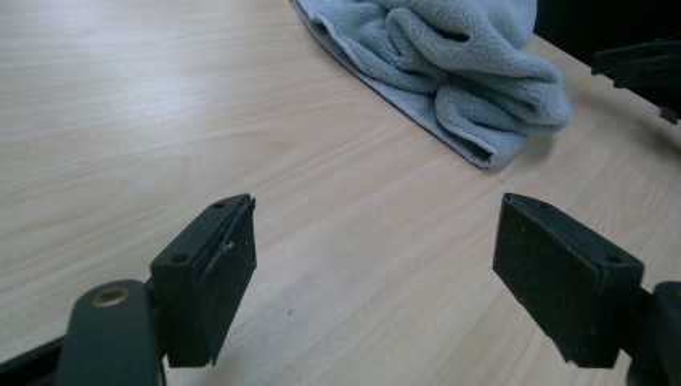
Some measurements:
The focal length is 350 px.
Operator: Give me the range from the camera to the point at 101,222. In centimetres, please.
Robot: 14.5
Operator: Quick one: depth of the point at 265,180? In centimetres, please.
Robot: 18.6
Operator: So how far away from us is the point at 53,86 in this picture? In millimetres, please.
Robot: 185
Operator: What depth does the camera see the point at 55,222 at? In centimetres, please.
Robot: 13.9
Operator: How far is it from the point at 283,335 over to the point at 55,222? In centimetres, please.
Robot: 10.2
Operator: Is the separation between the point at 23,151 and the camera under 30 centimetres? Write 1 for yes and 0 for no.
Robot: 1
